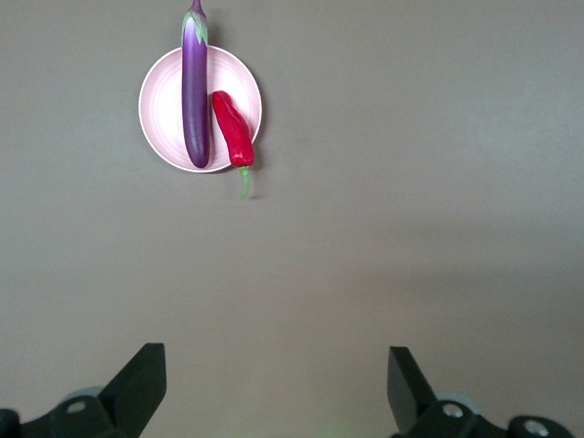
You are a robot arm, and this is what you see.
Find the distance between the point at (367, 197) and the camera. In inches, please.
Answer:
around 25.0 in
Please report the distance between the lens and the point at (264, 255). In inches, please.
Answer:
around 25.9 in
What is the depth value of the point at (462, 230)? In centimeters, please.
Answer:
around 62.9 cm
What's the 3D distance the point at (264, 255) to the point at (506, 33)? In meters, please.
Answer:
around 0.529 m
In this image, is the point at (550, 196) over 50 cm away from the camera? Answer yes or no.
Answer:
yes
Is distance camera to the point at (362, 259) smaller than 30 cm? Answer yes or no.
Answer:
no
